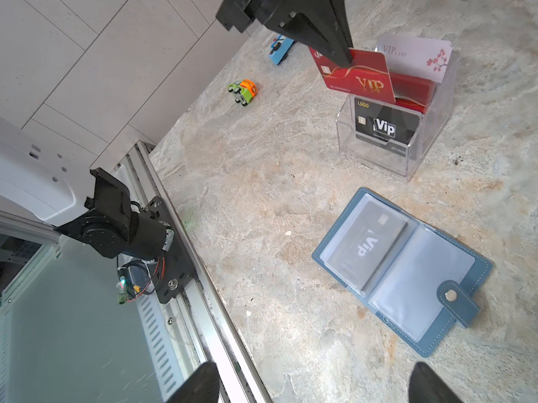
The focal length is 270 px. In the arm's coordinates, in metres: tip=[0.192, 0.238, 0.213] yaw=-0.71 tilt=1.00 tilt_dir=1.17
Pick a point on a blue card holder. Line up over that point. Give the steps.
Blue card holder: at (411, 272)
Where the gripper would land: (395, 370)
Error right in the image ≈ 0.030 m
Error up in the image ≈ 0.083 m
Image right, in the arm's axes = (cos(yaw), sin(yaw)) = (cos(-0.71), sin(-0.71)) = (0.758, -0.652)
Image up, in the arm's axes = (-sin(yaw), cos(yaw)) = (0.652, 0.758)
Move = error right × image right + error up × image up = 0.030 × (0.758, -0.652) + 0.083 × (0.652, 0.758) = (0.077, 0.043) m
Target = tip + move = (0.192, 0.238) + (0.077, 0.043) = (0.269, 0.281) m
Length of the move = √(0.077² + 0.043²) = 0.088 m
Lined up already (within 0.02 m)? 0.088 ≥ 0.02, so no
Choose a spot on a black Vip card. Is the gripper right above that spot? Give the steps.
Black Vip card: at (387, 123)
Where the gripper would land: (395, 370)
Error right in the image ≈ 0.034 m (measured parallel to the ground, though from here the point appears left of the landing spot)
Error up in the image ≈ 0.239 m
Image right, in the arm's axes = (cos(yaw), sin(yaw)) = (cos(-0.71), sin(-0.71)) = (0.758, -0.652)
Image up, in the arm's axes = (-sin(yaw), cos(yaw)) = (0.652, 0.758)
Move = error right × image right + error up × image up = 0.034 × (0.758, -0.652) + 0.239 × (0.652, 0.758) = (0.182, 0.159) m
Target = tip + move = (0.192, 0.238) + (0.182, 0.159) = (0.374, 0.397) m
Length of the move = √(0.182² + 0.159²) = 0.242 m
Lined up (within 0.02 m)? 0.242 ≥ 0.02, so no
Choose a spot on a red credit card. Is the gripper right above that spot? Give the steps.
Red credit card: at (363, 80)
Where the gripper would land: (395, 370)
Error right in the image ≈ 0.023 m (measured parallel to the ground, though from here the point appears left of the landing spot)
Error up in the image ≈ 0.234 m
Image right, in the arm's axes = (cos(yaw), sin(yaw)) = (cos(-0.71), sin(-0.71)) = (0.758, -0.652)
Image up, in the arm's axes = (-sin(yaw), cos(yaw)) = (0.652, 0.758)
Move = error right × image right + error up × image up = 0.023 × (0.758, -0.652) + 0.234 × (0.652, 0.758) = (0.170, 0.162) m
Target = tip + move = (0.192, 0.238) + (0.170, 0.162) = (0.362, 0.400) m
Length of the move = √(0.170² + 0.162²) = 0.235 m
Lined up (within 0.02 m)? 0.235 ≥ 0.02, so no
